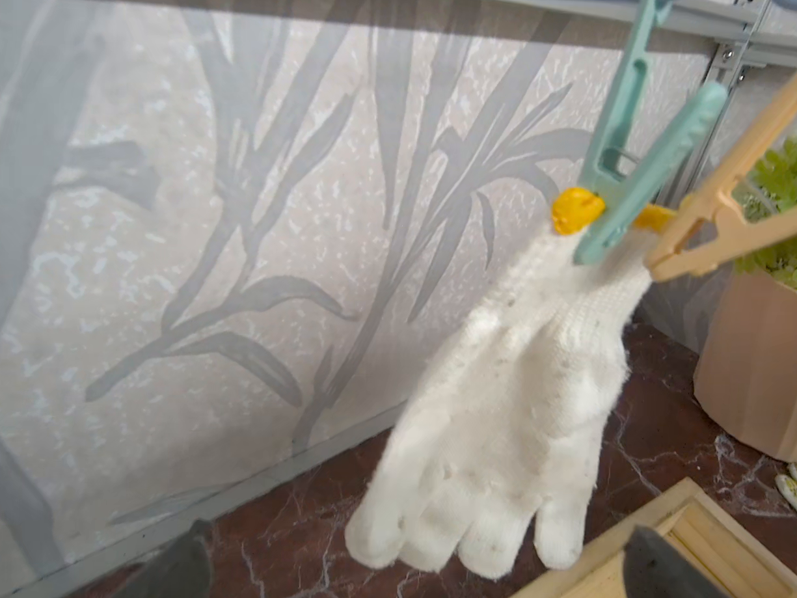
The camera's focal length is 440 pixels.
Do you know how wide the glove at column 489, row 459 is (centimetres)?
Maybe 7.8 centimetres.
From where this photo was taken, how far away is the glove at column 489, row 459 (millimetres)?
203 millimetres from the camera.
